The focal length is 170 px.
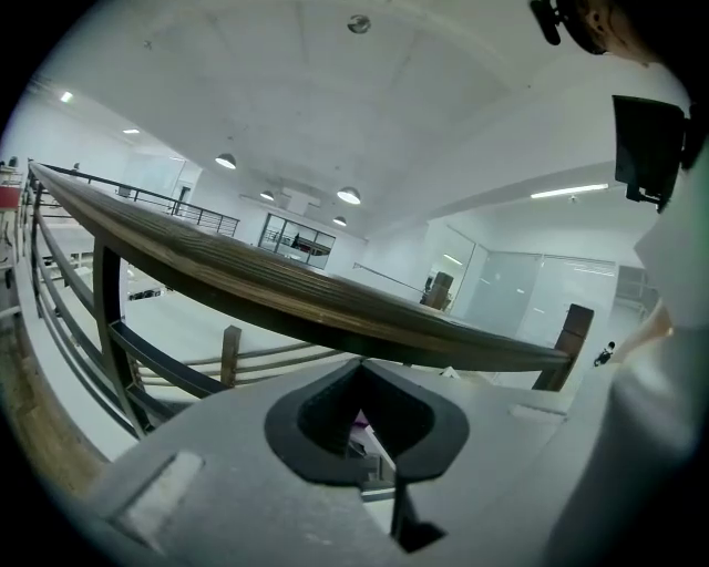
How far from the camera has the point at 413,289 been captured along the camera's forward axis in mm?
1854

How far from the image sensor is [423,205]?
251.4 centimetres

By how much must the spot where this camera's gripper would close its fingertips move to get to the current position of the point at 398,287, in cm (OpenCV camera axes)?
(45.6, 3.5, 170.4)

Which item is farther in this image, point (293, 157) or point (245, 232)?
point (245, 232)

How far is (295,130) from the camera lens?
9.744ft

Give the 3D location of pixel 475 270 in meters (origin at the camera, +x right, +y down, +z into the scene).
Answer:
(2.506, -0.181, 3.072)

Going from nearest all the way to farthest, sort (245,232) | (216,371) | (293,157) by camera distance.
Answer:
(216,371), (293,157), (245,232)

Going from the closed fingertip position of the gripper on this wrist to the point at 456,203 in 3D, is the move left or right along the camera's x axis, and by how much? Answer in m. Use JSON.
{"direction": "right", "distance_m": 1.197}

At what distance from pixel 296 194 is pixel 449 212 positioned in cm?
508.2

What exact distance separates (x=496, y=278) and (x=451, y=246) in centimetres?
111.9

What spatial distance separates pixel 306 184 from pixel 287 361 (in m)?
6.258

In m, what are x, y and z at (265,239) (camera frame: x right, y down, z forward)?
(-4.204, -1.836, 7.066)

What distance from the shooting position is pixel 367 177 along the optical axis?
13.946 ft

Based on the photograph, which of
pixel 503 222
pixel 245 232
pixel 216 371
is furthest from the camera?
pixel 245 232

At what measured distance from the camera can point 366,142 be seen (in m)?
2.937

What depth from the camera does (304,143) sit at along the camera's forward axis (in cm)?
341.5

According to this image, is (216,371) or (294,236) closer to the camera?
(216,371)

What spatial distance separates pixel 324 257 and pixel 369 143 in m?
5.237

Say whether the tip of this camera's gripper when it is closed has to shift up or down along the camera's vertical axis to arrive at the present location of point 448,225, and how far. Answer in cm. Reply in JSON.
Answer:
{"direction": "up", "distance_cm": 107.9}

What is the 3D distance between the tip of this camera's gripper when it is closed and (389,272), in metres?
3.804

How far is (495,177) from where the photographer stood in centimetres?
115.7

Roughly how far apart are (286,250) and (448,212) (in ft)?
22.642

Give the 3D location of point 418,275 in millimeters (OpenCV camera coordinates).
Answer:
(1079, -73, 2811)

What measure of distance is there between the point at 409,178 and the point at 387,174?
0.576m

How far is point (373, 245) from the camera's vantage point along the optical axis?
5.995 m

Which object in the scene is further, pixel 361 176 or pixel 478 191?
pixel 361 176

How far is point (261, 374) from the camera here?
165.0 cm
